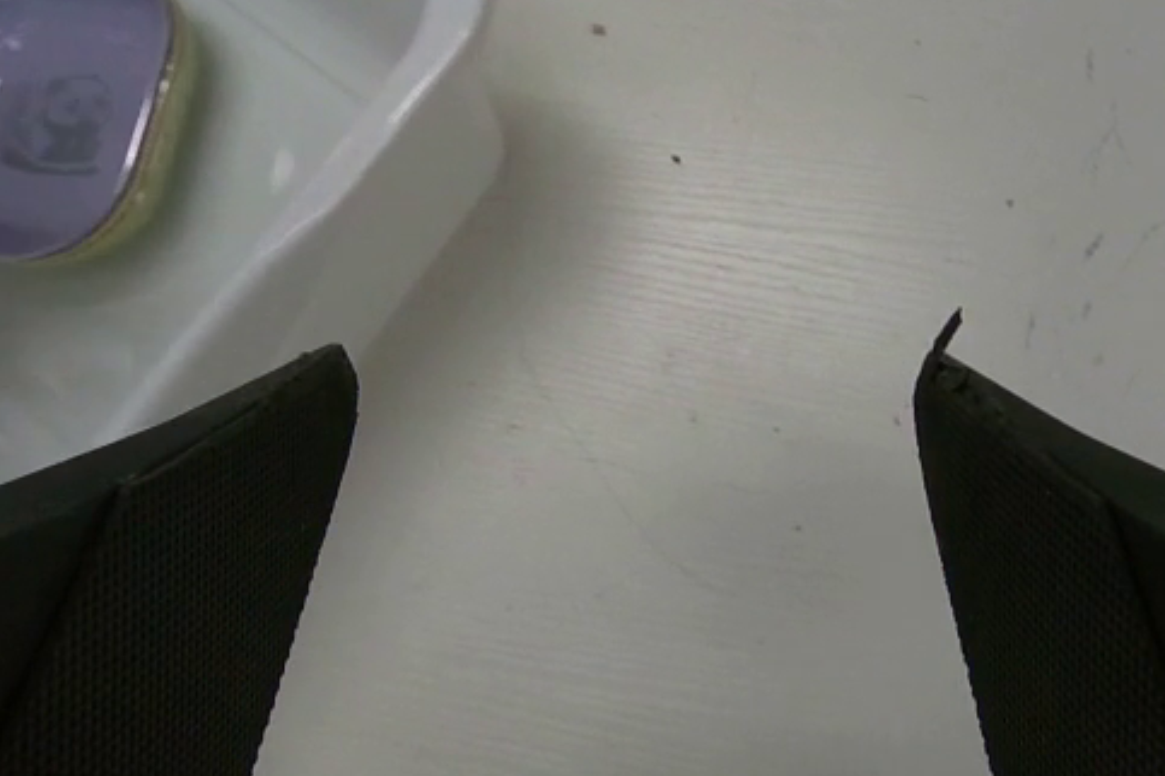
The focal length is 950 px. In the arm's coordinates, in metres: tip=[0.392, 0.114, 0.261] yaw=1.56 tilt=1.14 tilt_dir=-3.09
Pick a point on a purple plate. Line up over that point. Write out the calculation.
Purple plate: at (34, 42)
Spot straight below the gripper: (728, 457)
Offset right in the picture ≈ -0.322 m
Offset up in the picture ≈ 0.188 m
Picture right, in the arm's axes = (cos(yaw), sin(yaw)) = (cos(1.56), sin(1.56)) = (0.011, 1.000)
Picture up, in the arm's axes = (-sin(yaw), cos(yaw)) = (-1.000, 0.011)
Move = offset right × picture right + offset up × picture up = -0.322 × (0.011, 1.000) + 0.188 × (-1.000, 0.011) = (-0.192, -0.320) m
Goal = tip + move = (0.392, 0.114) + (-0.192, -0.320) = (0.200, -0.206) m
Distance to move = √((-0.192)² + (-0.320)²) = 0.373 m
Lined up before the move (within 0.02 m)? 0.373 ≥ 0.02, so no
